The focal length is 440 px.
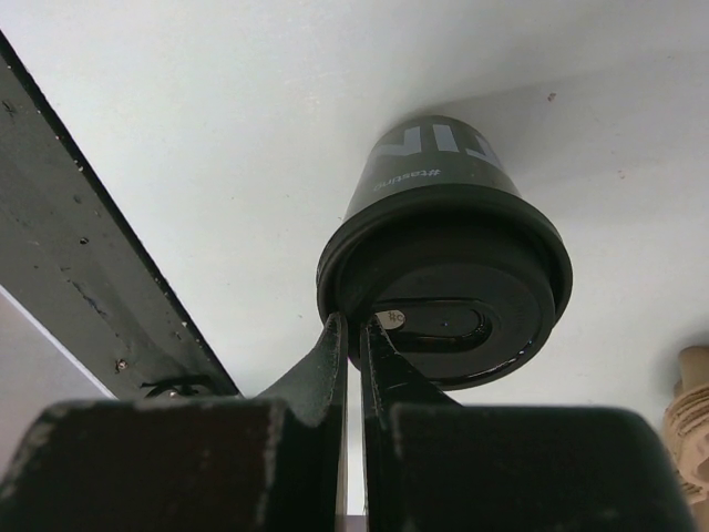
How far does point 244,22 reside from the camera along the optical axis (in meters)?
0.189

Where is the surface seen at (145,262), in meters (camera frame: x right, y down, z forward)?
(-0.145, -0.004, 0.291)

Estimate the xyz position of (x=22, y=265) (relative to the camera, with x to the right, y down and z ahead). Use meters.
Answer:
(-0.234, -0.002, 0.298)

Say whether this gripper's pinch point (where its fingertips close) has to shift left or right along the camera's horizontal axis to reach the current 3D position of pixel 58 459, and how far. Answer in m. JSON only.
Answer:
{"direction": "left", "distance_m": 0.021}

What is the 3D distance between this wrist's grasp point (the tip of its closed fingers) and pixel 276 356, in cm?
22.1

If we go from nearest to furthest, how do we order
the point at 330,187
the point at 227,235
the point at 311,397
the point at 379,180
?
1. the point at 311,397
2. the point at 379,180
3. the point at 330,187
4. the point at 227,235

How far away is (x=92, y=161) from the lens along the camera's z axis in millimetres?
243

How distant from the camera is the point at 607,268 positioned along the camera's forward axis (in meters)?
0.265

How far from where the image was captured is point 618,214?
0.781ft

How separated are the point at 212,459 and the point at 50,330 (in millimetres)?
397

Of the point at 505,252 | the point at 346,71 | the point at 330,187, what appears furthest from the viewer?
the point at 330,187

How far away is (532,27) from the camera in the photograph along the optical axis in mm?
181

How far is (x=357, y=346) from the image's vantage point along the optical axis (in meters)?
0.108

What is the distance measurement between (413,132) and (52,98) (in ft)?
0.612

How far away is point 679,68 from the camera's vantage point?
0.187 meters

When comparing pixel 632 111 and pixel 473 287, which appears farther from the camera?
pixel 632 111

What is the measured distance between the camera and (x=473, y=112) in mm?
208

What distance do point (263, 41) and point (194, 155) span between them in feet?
0.245

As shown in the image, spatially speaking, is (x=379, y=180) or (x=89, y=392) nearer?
(x=379, y=180)

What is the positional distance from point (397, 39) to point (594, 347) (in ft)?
0.834

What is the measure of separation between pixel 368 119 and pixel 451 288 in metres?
0.115

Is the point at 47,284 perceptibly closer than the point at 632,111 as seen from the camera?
No

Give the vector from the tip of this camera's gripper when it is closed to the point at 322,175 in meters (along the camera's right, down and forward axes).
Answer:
(-0.019, -0.068, 0.088)

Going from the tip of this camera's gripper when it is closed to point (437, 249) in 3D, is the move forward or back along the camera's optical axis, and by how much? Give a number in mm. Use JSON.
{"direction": "back", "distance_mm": 22}

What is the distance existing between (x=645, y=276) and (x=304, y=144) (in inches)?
8.71

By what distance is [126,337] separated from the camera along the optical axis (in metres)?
0.345

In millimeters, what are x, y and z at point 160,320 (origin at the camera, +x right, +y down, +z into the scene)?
(-153, 40, 331)
